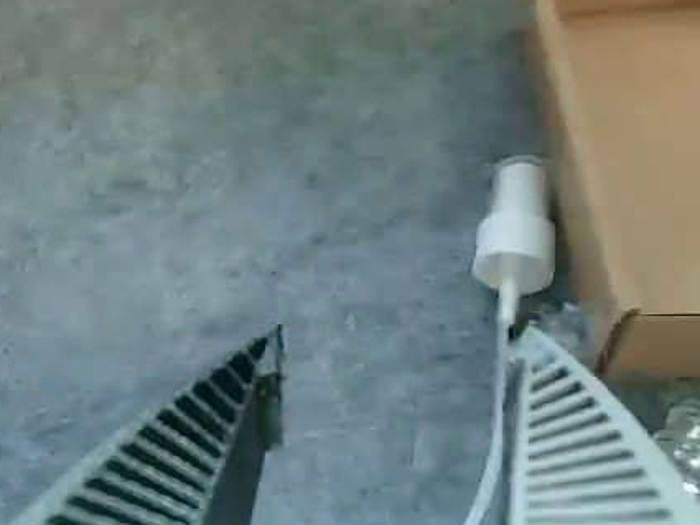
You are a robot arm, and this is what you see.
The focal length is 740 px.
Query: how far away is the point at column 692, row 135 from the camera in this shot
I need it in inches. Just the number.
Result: 10.2
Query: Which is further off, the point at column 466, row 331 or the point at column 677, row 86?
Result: point at column 677, row 86
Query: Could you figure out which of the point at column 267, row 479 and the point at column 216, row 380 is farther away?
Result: point at column 267, row 479
